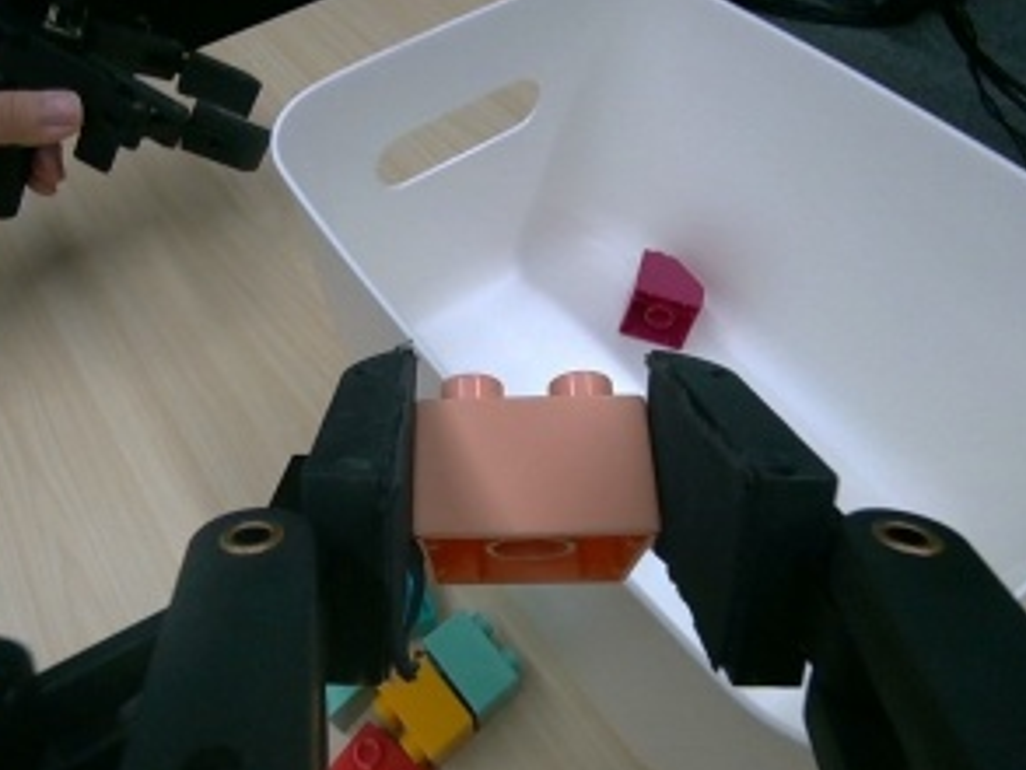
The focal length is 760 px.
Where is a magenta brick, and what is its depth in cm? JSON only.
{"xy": [663, 299], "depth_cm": 34.8}
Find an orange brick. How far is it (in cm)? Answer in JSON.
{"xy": [534, 481], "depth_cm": 9.8}
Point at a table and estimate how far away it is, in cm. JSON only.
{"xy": [75, 397], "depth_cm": 37.2}
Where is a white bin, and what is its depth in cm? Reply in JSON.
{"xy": [845, 166], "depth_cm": 27.7}
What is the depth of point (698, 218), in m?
0.349
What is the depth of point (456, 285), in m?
0.382
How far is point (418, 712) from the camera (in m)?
0.257
